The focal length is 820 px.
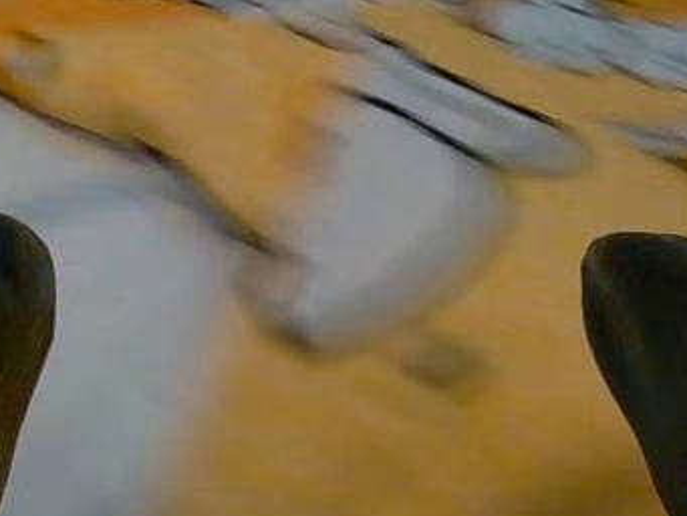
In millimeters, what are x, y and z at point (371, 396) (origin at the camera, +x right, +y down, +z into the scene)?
(9, 45, 279)

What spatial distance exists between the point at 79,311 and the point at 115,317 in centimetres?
1.5

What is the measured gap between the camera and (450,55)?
0.367m

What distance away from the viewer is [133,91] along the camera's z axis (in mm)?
387

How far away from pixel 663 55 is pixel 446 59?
251 mm

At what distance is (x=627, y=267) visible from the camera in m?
0.098

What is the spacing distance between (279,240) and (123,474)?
0.101 metres

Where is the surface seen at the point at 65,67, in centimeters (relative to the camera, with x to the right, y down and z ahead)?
(-14.7, -10.1, 41.5)

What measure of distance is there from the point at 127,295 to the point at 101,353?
0.092 ft

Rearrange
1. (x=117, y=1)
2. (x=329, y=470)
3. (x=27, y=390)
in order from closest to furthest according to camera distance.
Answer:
(x=27, y=390) → (x=329, y=470) → (x=117, y=1)

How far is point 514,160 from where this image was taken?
325 mm

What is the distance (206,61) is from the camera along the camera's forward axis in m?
0.407

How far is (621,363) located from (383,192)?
218 millimetres

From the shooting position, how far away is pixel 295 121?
0.367m

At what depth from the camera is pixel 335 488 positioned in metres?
0.269

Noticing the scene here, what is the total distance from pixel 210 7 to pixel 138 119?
19.3 centimetres

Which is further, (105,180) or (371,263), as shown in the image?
(105,180)

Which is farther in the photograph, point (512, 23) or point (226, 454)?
point (512, 23)

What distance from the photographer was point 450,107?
0.343m

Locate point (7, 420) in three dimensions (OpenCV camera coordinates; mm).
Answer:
(-36, 17, 86)

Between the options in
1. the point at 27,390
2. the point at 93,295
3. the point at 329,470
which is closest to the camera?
the point at 27,390

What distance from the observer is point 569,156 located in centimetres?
32.8
